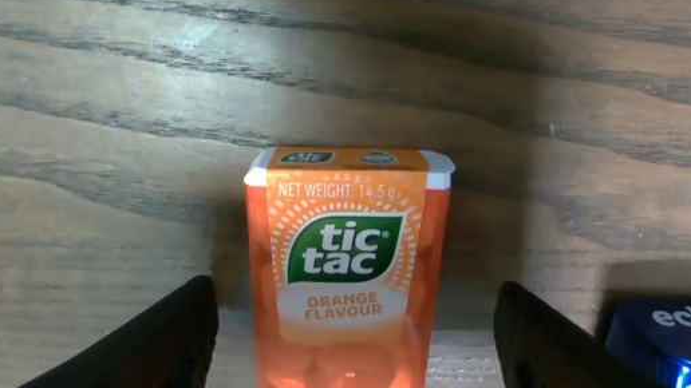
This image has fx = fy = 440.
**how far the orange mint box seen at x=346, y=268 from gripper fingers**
2 cm

